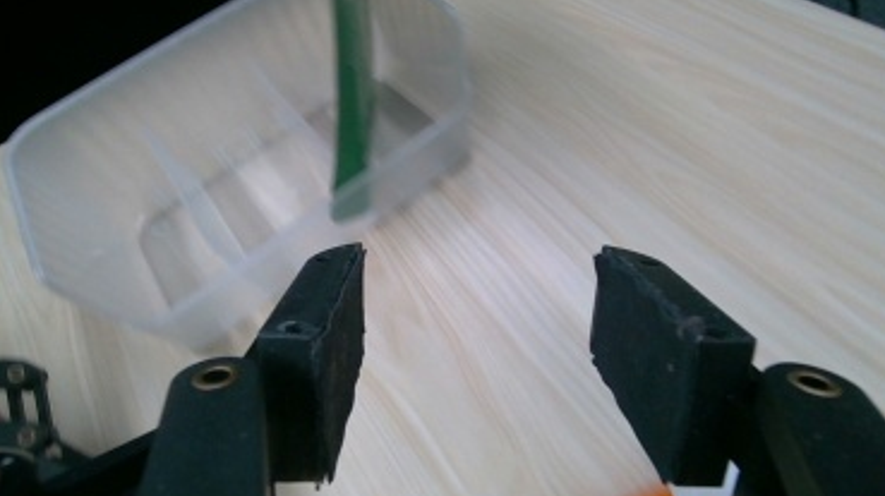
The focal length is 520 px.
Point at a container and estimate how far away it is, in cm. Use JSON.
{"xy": [169, 168], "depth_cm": 35.2}
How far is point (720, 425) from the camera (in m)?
0.072
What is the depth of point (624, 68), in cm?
34.9
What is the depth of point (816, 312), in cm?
23.8
